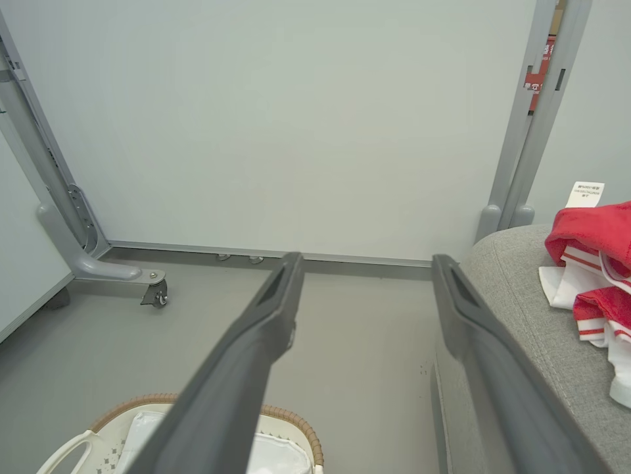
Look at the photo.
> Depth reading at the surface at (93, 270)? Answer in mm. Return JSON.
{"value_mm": 835}
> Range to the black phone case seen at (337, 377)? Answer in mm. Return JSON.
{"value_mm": null}
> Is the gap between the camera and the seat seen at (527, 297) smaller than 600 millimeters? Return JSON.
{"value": true}
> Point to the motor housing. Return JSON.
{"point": null}
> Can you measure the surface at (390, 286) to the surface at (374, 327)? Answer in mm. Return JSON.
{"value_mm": 148}
